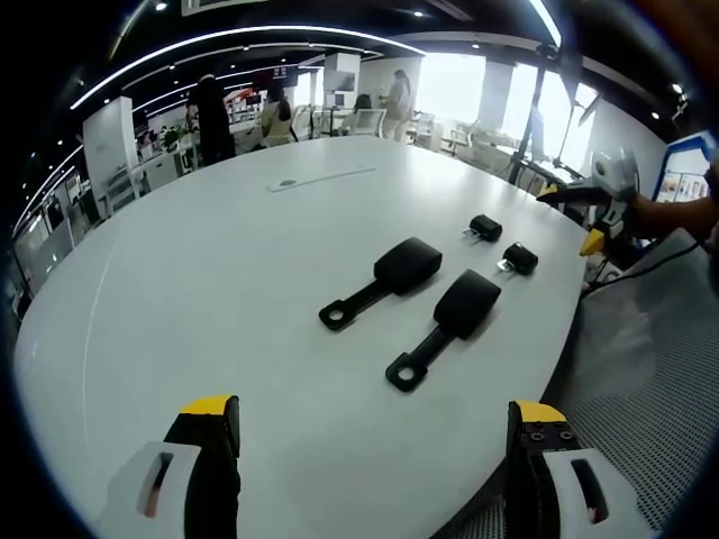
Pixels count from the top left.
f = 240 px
1. distance camera pixel (x=270, y=115)
About 161.6 cm.
2. Could you check if pixel (x=456, y=229) is closer to the camera than 82 cm? Return a boolean.
True
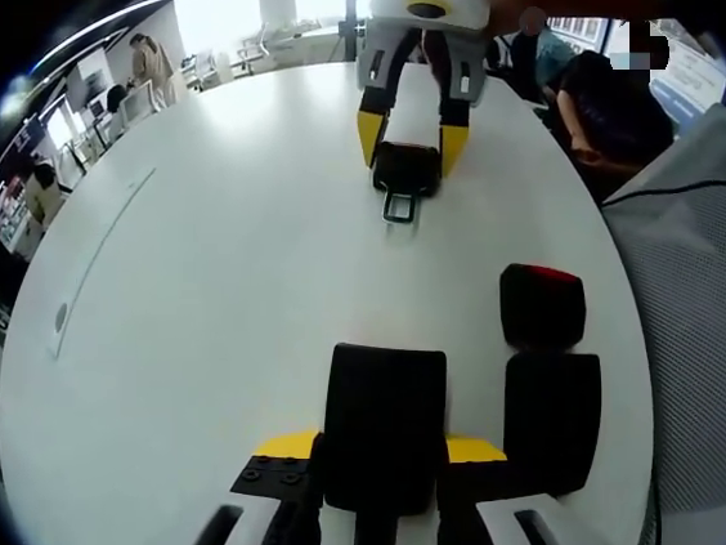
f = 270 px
3. distance camera pixel (x=590, y=254)
About 17.2 cm.
4. Could you check if pixel (x=579, y=351) is closer to the camera than 9 cm? Return a boolean.
False
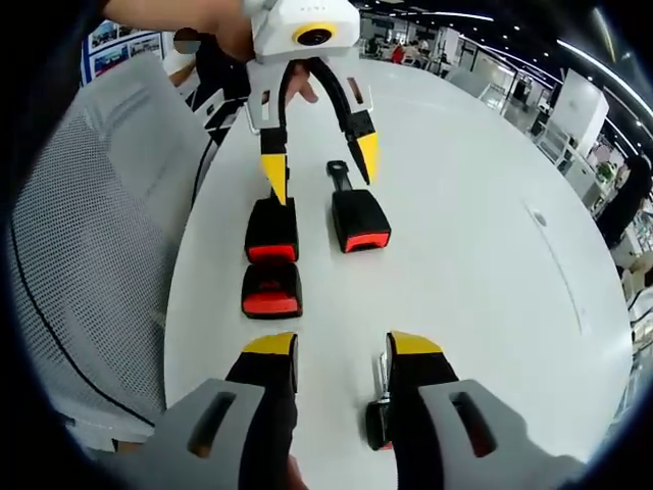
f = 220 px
5. distance camera pixel (x=274, y=135)
About 15.2 cm.
6. Could you check if pixel (x=191, y=229) is closer to the camera than 10 cm? Return a boolean.
False
